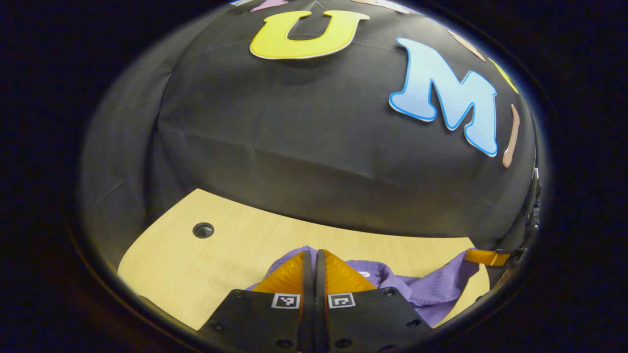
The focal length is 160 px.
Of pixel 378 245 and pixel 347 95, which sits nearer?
pixel 347 95

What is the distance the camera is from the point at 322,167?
1.279 ft

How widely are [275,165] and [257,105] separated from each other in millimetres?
191

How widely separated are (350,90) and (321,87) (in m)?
0.068

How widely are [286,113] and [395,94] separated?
27.2 centimetres

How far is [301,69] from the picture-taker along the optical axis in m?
0.292

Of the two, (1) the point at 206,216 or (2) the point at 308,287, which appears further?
(1) the point at 206,216

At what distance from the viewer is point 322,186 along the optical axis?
409 mm

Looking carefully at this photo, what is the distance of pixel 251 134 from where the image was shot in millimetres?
376

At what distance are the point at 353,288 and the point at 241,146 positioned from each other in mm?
433

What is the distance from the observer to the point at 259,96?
1.088 feet

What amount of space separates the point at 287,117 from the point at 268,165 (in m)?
0.151

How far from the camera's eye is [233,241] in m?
0.309

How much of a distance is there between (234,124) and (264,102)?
0.110m

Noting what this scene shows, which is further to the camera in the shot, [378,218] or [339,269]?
[378,218]

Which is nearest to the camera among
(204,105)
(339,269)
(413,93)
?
(339,269)

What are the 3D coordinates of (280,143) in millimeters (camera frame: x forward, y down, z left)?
(378, -102, 84)

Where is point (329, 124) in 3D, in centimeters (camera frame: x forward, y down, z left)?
(34.5, -14.6, -3.6)

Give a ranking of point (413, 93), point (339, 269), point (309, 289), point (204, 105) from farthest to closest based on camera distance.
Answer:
point (204, 105)
point (413, 93)
point (339, 269)
point (309, 289)

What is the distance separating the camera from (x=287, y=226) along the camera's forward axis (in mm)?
403

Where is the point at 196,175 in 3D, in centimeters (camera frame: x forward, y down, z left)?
(45.8, -1.9, 43.1)

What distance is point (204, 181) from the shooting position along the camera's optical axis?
1.517 feet

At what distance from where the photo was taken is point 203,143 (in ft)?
1.320
